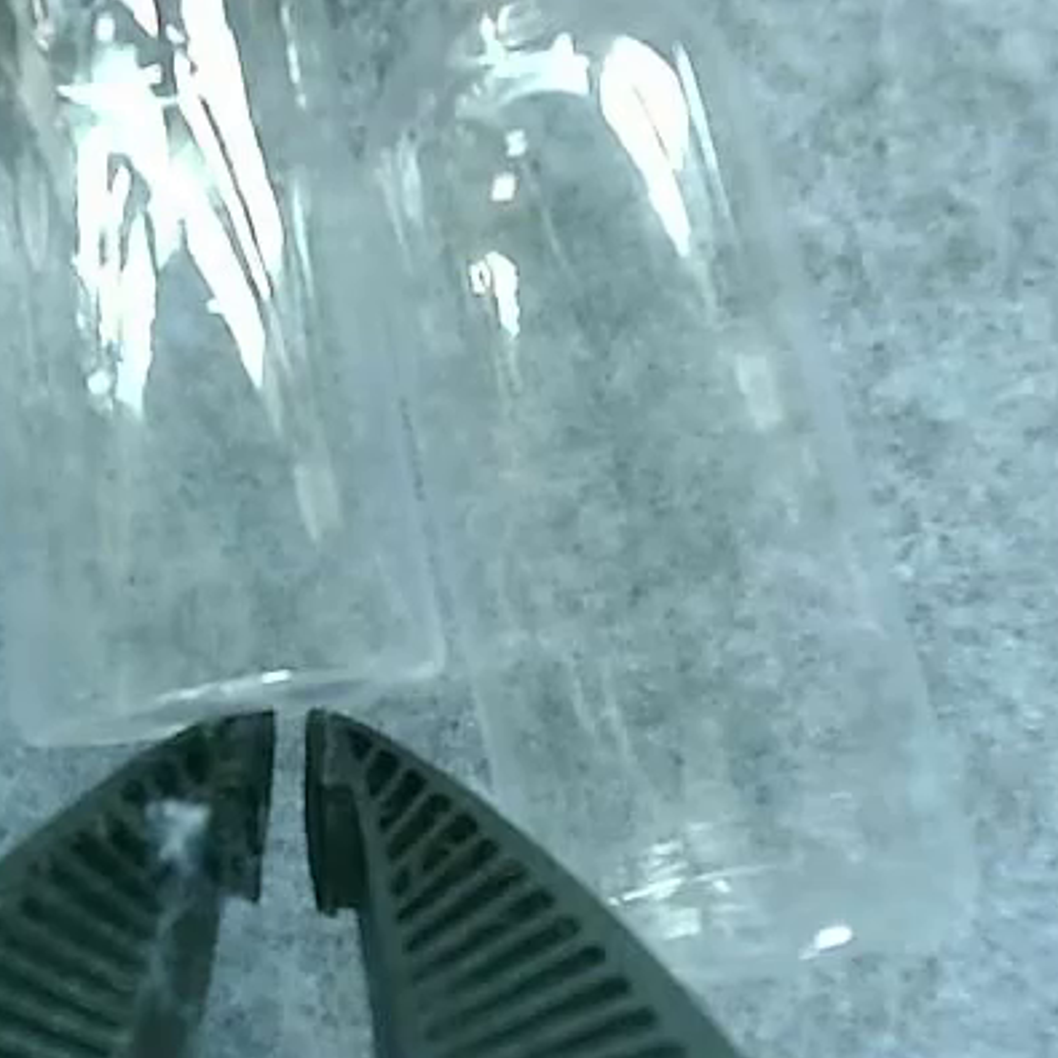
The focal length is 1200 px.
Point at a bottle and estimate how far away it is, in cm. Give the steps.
Pixel: (684, 646)
Endpoints: (426, 490), (821, 364)
Size in the image = sqrt((821 - 426)**2 + (490 - 364)**2) = 415 px
Real size ~ 5.1 cm
Depth = focal length * real size / size in the image = 1200 * 5.1 / 415 = 14.7 cm
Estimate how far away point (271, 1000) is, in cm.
13.4
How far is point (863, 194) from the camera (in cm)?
15.1
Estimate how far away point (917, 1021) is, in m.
0.134
